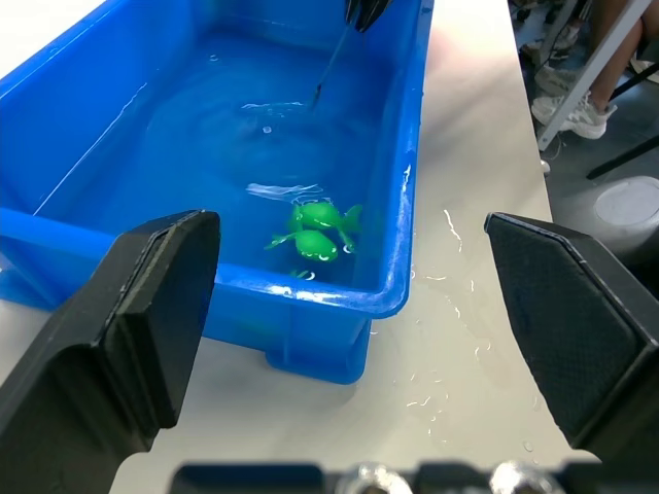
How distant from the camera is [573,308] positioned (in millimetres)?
66

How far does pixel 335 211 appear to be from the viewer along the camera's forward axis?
0.209m

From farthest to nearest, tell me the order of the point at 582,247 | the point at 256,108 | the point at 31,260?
1. the point at 256,108
2. the point at 31,260
3. the point at 582,247

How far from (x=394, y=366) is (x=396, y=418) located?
22mm

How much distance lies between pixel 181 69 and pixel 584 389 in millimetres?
293

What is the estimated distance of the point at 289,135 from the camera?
25.1 cm

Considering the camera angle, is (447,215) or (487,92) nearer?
(447,215)

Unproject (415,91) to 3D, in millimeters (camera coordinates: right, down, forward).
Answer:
(41, -72, 187)

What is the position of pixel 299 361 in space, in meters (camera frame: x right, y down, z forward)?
(-0.012, 0.048, 0.167)

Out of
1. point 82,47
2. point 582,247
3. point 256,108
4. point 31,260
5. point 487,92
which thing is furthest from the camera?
point 487,92

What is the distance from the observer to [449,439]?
167mm

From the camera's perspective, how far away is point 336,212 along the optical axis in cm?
20.9

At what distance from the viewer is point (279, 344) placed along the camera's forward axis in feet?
0.527

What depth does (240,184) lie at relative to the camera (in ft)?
0.736

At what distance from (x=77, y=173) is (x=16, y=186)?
0.033m

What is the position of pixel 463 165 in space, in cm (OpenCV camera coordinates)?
(9.5, -5.6, 28.1)

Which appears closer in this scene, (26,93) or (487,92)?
(26,93)

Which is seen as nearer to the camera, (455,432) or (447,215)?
(455,432)

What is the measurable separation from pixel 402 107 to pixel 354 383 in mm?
125

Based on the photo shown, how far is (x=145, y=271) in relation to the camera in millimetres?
62

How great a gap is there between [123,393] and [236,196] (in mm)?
170

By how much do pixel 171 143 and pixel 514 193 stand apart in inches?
8.75

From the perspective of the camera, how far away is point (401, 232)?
13.4 centimetres
